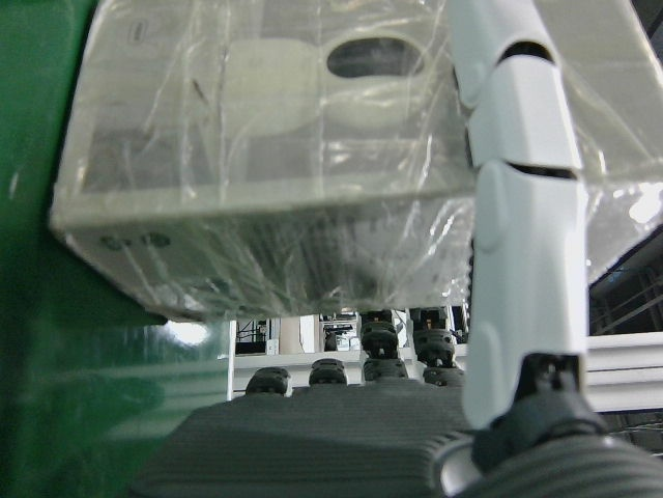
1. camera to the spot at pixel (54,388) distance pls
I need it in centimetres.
11.9 centimetres.
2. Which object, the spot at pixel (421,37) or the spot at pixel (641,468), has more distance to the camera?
The spot at pixel (421,37).
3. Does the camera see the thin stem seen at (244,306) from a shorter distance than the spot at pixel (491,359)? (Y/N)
No thin stem in this image.
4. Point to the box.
(311,156)
